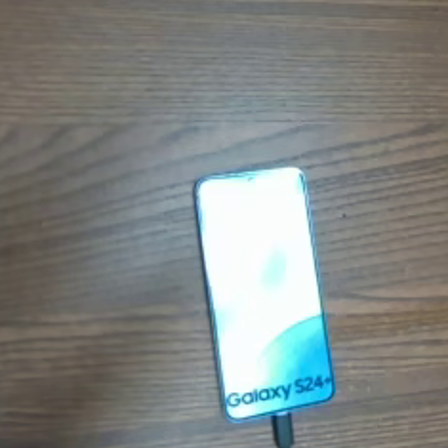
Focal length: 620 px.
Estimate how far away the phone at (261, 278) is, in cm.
40.3
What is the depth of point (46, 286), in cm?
38.5
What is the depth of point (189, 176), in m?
0.42
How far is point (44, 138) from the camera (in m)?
0.40
